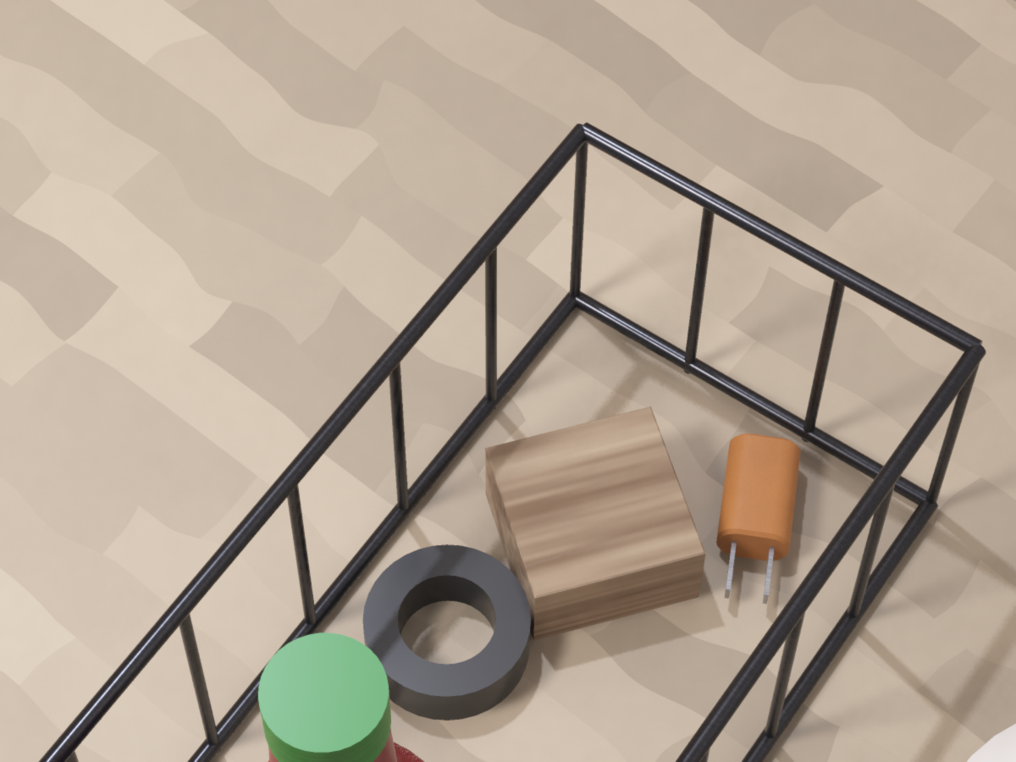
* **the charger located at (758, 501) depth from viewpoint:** 86 cm
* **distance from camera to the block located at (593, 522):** 84 cm
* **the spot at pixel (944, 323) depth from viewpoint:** 79 cm
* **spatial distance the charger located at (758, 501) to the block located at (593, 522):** 6 cm
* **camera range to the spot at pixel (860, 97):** 97 cm
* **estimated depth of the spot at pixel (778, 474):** 86 cm
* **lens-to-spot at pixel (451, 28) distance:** 98 cm
